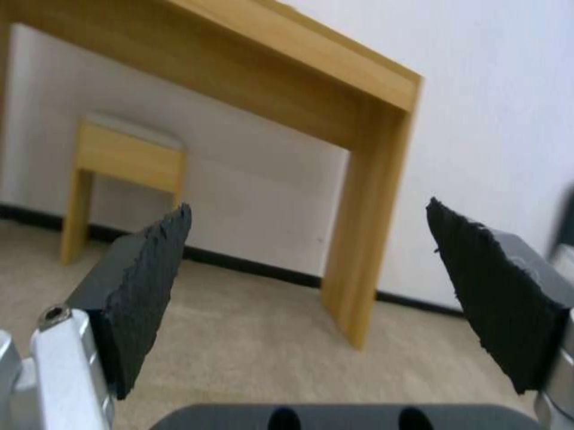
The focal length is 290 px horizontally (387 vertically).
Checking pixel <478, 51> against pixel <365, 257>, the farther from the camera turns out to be pixel <478, 51>.
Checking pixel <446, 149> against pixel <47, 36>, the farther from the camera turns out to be pixel <446, 149>.
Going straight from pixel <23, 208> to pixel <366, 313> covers fifty-four inches.
